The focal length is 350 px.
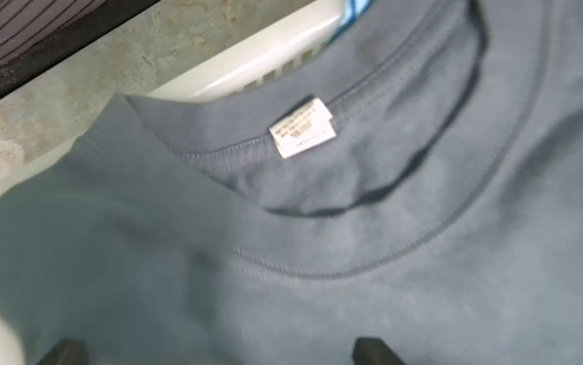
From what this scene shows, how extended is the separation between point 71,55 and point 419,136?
0.24 m

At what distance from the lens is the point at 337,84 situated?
151 millimetres

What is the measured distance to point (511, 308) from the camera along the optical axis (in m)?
0.16

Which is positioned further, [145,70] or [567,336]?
[145,70]

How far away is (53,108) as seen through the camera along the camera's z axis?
0.771 ft

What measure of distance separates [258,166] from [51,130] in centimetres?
18.6

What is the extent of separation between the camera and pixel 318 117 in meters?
0.15

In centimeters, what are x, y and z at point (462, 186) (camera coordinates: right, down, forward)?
(6.4, 0.1, 15.5)

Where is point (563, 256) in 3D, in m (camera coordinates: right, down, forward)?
(0.097, 0.024, 0.156)

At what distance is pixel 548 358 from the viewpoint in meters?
0.16

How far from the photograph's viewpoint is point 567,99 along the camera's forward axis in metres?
0.15

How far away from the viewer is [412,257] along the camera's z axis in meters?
0.16

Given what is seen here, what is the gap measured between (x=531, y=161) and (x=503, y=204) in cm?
1.8

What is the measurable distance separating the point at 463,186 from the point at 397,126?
0.106 ft

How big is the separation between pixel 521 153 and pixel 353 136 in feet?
0.20

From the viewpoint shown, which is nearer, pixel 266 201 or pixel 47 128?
pixel 266 201

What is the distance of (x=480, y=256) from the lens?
0.516 ft

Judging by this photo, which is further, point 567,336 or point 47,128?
point 47,128

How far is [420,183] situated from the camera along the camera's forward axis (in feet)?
0.51

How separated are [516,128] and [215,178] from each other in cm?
12.0

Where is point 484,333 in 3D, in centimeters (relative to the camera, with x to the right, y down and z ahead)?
(7.1, 5.3, 15.9)
